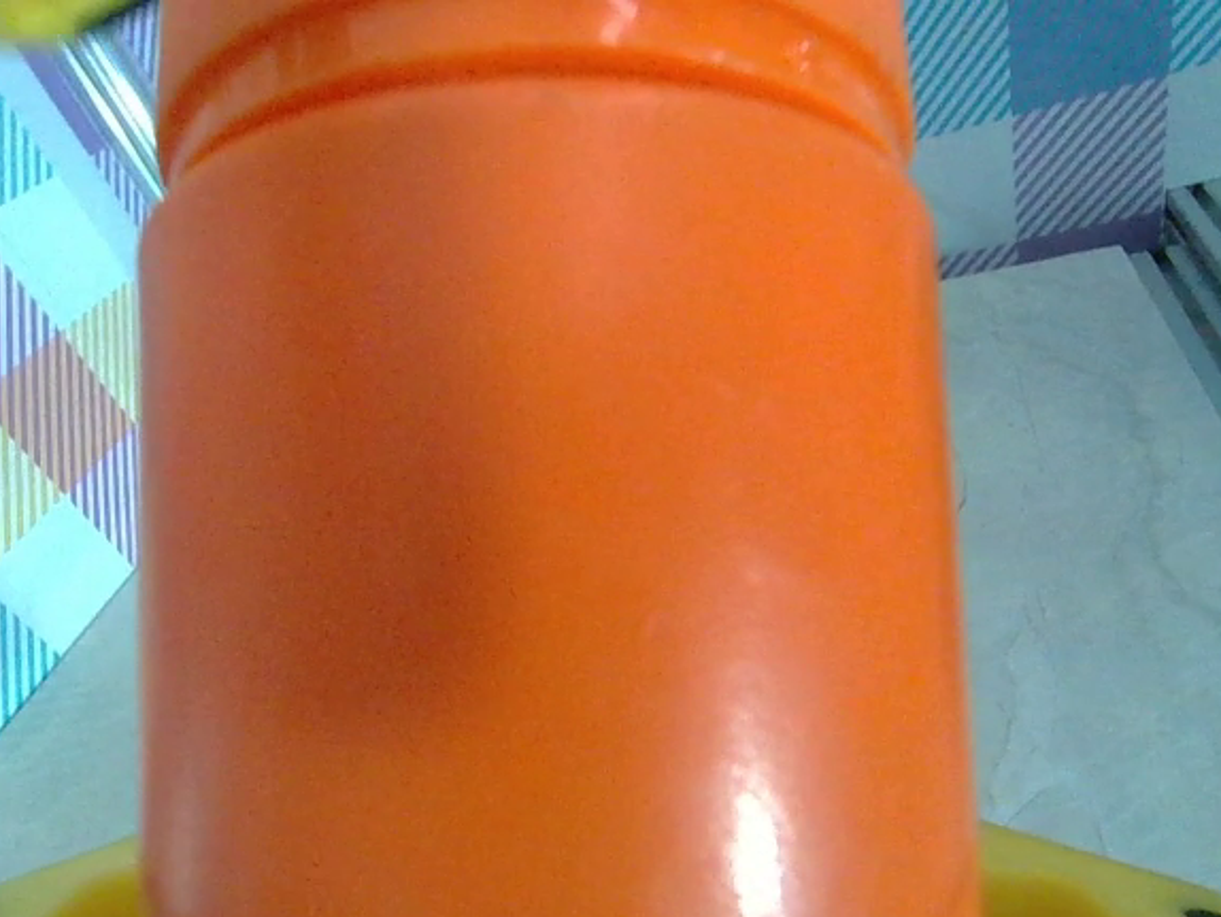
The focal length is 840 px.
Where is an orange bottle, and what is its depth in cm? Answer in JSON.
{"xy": [554, 692], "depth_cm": 4.6}
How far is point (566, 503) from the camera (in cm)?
4.7
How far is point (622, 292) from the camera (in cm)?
4.8
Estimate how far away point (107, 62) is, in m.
0.647
